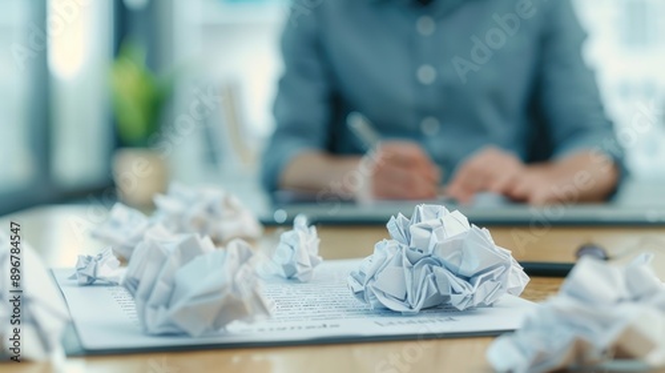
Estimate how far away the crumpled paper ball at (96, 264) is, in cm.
67.6
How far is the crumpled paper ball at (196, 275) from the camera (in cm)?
54.9
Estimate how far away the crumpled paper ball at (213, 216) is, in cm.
92.9
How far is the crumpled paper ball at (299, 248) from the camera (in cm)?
70.1
